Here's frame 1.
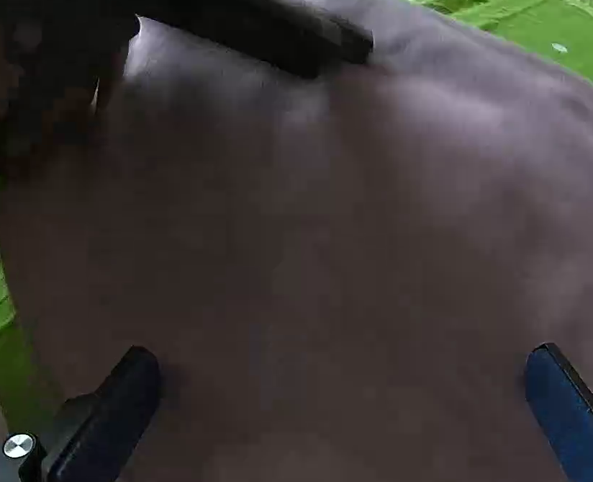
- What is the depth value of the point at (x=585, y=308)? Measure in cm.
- 11 centimetres.
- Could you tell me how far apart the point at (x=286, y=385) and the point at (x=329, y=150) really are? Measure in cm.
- 8 centimetres.
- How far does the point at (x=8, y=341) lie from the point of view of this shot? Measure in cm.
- 17 centimetres.
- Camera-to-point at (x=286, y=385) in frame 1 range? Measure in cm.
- 12 centimetres.
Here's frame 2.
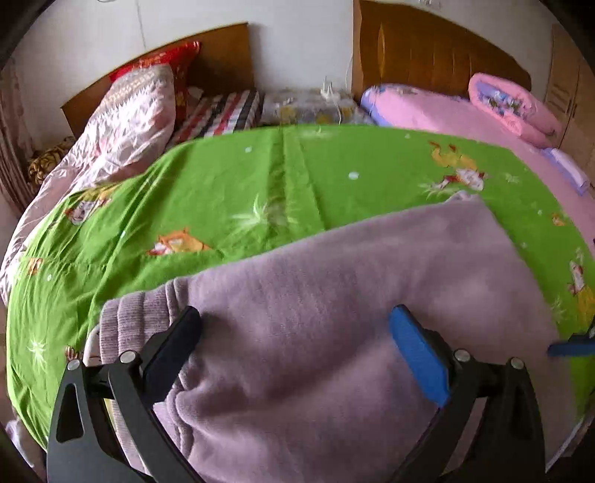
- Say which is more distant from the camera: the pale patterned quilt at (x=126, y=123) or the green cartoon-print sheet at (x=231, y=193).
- The pale patterned quilt.
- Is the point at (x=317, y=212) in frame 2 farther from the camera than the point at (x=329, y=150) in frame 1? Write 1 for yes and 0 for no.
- 1
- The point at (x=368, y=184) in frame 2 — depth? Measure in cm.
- 24 centimetres.
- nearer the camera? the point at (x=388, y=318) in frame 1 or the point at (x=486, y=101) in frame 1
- The point at (x=388, y=318) in frame 1.
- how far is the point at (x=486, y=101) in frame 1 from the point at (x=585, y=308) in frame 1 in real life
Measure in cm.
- 9 centimetres.
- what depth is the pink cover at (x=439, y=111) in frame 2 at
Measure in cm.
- 73 centimetres.
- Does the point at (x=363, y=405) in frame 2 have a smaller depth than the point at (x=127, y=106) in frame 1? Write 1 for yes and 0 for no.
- 1
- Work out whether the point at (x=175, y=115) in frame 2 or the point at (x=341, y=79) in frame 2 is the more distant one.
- The point at (x=341, y=79) in frame 2.
